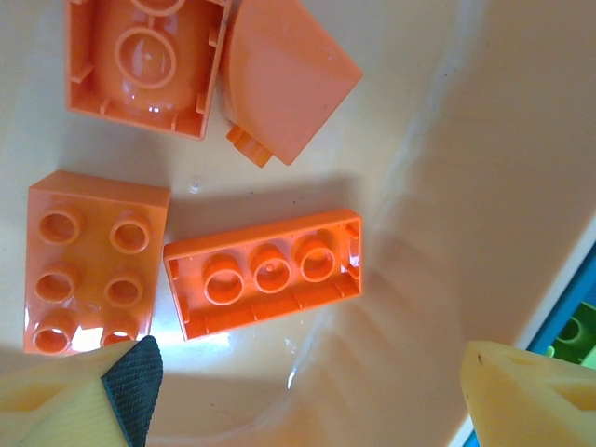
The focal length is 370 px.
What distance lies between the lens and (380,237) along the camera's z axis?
5.23 inches

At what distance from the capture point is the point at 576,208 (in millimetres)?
84

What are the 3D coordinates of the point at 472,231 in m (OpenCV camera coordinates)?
(0.049, 0.002, 0.105)

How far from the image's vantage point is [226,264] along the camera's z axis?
0.116 metres

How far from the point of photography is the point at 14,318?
0.371 feet

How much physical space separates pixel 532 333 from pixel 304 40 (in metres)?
0.087

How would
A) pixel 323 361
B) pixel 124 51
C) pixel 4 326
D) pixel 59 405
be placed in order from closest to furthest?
pixel 59 405 < pixel 124 51 < pixel 4 326 < pixel 323 361

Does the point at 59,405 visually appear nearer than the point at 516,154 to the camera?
Yes

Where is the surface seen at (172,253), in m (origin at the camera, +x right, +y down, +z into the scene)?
(-0.039, 0.009, 0.110)

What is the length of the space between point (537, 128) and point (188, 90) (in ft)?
0.298

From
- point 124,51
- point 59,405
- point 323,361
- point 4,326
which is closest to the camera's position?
point 59,405

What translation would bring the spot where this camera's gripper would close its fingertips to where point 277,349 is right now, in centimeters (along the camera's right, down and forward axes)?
(-1.1, 1.5, 5.3)

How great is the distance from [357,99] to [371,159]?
0.069ft

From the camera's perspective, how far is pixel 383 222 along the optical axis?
0.133m

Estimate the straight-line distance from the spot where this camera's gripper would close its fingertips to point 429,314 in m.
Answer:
0.041

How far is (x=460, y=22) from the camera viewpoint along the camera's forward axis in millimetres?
116

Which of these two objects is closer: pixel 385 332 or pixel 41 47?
pixel 41 47

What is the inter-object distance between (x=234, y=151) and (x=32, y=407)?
79mm

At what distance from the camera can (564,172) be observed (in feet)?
0.289

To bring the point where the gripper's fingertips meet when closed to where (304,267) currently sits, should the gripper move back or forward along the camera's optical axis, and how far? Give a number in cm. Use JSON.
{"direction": "forward", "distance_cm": 3.3}

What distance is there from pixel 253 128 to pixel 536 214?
7.3cm

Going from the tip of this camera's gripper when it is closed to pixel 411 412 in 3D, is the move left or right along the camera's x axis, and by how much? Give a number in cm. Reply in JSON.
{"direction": "right", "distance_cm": 3.1}

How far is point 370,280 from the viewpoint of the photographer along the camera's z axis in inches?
5.27

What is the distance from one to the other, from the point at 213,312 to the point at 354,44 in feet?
0.321

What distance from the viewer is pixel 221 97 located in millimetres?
105

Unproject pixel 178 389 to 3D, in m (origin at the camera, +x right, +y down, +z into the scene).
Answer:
(-0.048, 0.064, 0.140)
